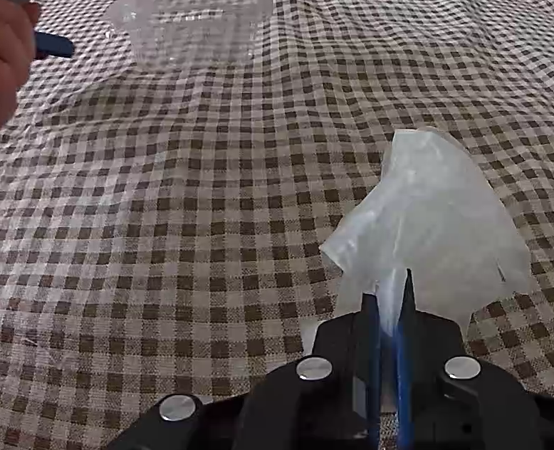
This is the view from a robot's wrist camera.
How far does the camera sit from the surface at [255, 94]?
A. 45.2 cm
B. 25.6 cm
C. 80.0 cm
B
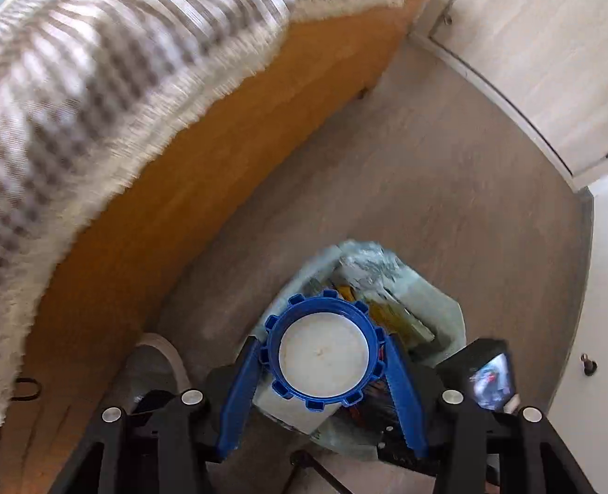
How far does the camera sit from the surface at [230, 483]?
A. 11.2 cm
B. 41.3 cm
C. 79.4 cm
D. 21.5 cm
B
